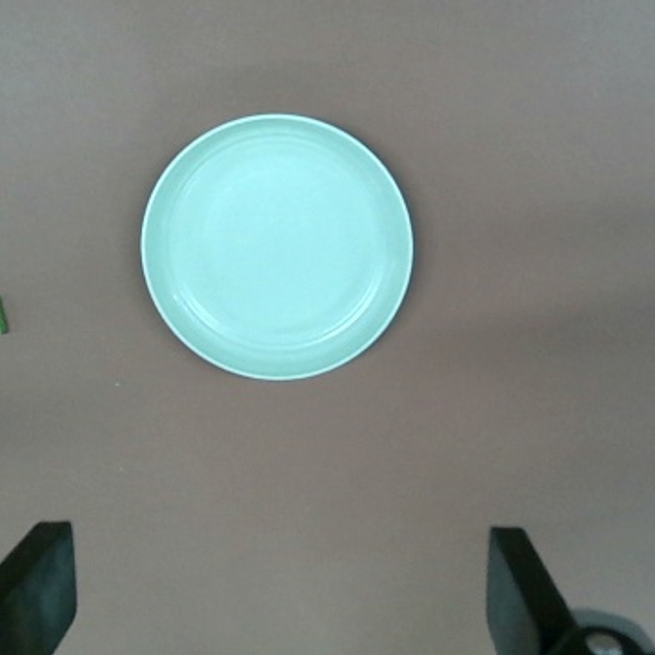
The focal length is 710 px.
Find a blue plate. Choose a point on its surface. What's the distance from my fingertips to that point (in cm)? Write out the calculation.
Where the fingertips would meet: pixel (287, 543), depth ≈ 16.4 cm
Blue plate: pixel (279, 242), depth ≈ 53.6 cm
Ahead = object depth - fingertip depth = 53.6 - 16.4 = 37.2 cm
Right of the fingertips ≈ -3.1 cm
Down from the fingertips ≈ -9.3 cm
Distance = √(ahead² + right² + down²) = √(37.2² + (-3.1)² + (-9.3)²) = 38.5 cm
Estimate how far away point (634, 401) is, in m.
0.578
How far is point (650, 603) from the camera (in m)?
0.625
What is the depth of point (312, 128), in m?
0.501
